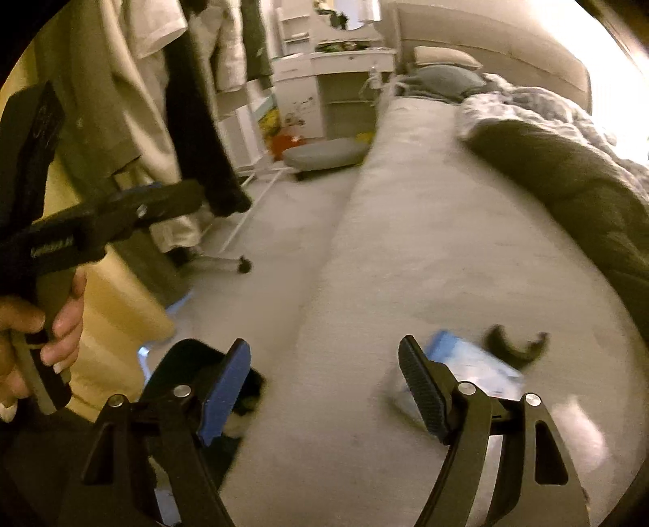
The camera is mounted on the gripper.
### How far is it from point (478,131) over to point (255,180), in inches? Format: JSON
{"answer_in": 46.4}

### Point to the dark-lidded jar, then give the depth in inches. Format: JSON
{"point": null, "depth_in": null}

### Give the pixel coordinates of the black trash bin. Format: JSON
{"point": [178, 365]}

### How far are point (164,151) and the blue-and-white packet seen at (474,369) from each other, in inches? Format: JSON
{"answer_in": 23.9}

